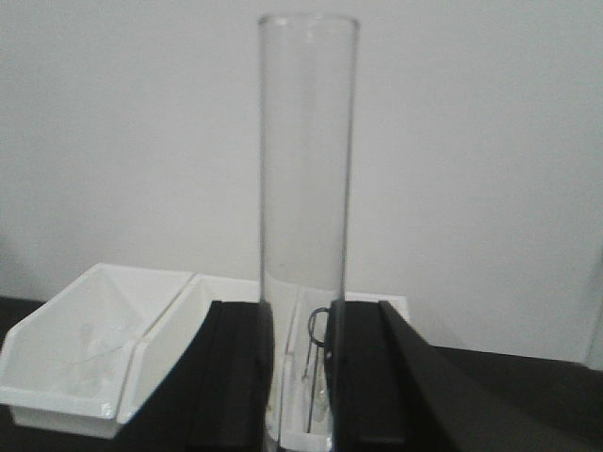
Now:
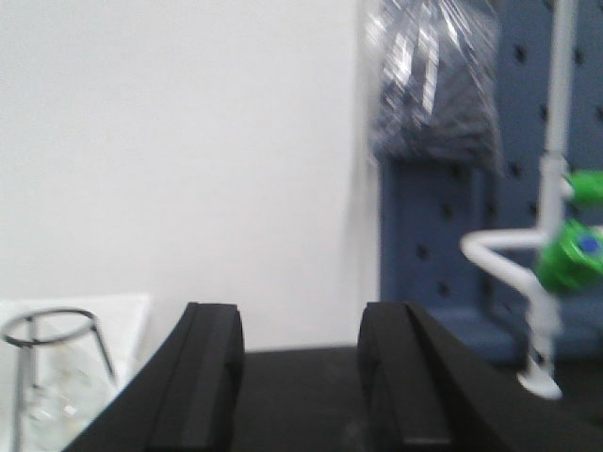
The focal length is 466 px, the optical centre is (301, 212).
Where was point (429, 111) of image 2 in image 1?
out of view
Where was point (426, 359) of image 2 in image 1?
on the gripper
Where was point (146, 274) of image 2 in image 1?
[386, 274]
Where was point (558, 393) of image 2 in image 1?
out of view
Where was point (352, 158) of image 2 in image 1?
out of view
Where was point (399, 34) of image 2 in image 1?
out of view
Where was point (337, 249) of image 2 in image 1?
[577, 276]
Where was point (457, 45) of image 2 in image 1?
out of view
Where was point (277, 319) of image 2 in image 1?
[500, 331]
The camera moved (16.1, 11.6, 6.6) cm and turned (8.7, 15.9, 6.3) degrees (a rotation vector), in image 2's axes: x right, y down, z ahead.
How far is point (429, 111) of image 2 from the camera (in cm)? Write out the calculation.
In image 1: out of view, so can't triangulate
Depth by eye: about 57.8 cm
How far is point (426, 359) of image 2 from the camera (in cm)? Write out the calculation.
In image 1: it moves with the camera, so can't triangulate
Depth by eye: about 9.3 cm
